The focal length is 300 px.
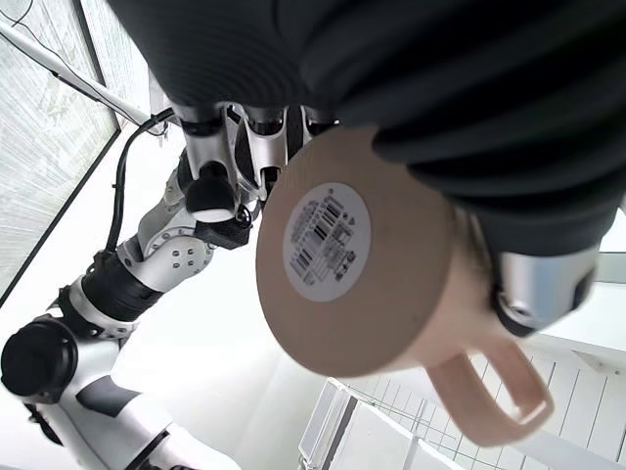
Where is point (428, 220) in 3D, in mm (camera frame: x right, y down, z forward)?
(26, -8, 74)

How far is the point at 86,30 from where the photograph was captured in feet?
4.248

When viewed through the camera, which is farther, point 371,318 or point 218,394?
point 218,394

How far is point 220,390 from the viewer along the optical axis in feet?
6.084

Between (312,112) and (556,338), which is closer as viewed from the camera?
(312,112)

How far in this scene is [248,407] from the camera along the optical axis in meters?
1.862

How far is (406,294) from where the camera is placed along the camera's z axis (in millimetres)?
77

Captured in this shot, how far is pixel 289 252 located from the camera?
0.107m

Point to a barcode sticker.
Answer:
(326, 227)

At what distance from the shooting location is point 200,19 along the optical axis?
0.057m

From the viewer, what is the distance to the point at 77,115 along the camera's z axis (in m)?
1.555

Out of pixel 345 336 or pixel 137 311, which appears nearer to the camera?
pixel 345 336

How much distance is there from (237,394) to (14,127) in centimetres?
166.9

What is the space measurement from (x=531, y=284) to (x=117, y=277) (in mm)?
325

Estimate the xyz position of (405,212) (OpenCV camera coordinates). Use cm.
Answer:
(2.2, -1.0, 7.8)

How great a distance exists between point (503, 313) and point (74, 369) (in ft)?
1.254

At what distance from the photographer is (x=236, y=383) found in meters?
1.892
